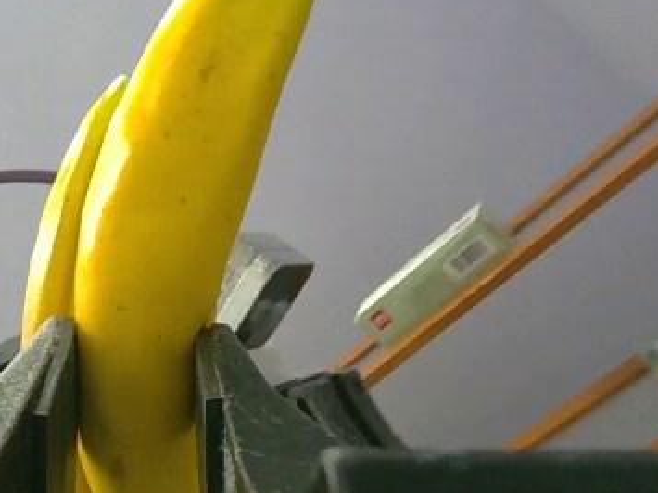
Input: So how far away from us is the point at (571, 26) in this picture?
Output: 34.5 in
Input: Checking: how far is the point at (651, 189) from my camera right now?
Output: 34.8 in
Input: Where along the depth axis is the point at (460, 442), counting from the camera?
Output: 32.5 in
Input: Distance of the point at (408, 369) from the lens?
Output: 32.4 in
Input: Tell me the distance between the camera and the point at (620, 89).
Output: 35.0 in
